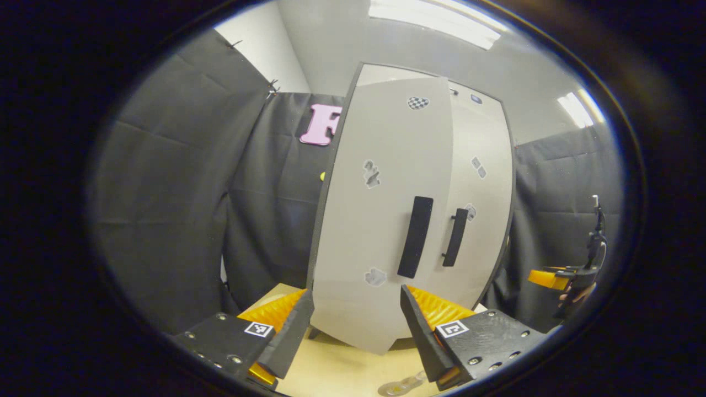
The range from the camera to the grey cabinet at pixel <480, 165> is 383 mm.
The direct distance between the spot at <469, 250> and the grey cabinet at pixel <480, 165> works out to 262 mm.
Looking through the camera, the spot at <253, 149> is about 887 mm away.
Relative to the camera, the spot at <250, 212> sits at a depth of 844 mm.
Of the spot at <458, 159> and the spot at <289, 195>, the more distant from the viewpoint is the spot at <289, 195>.
Seen from the camera, the spot at <348, 105> lies at a depth of 399 mm.
Relative to the camera, the spot at <469, 250> sits at a depth of 381 mm.
Relative to the camera, the spot at <368, 96> sits at a depth of 380 mm.
